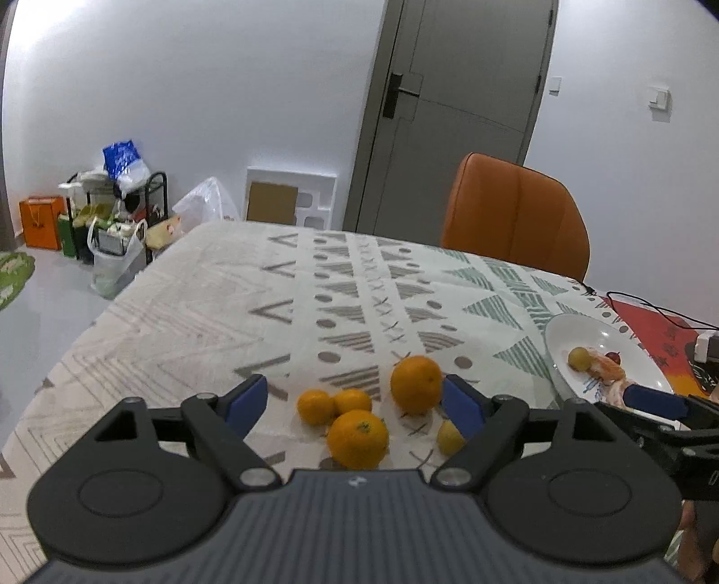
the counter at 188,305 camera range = 1 foot
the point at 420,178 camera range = 5 feet
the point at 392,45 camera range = 4 feet
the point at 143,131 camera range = 4 feet
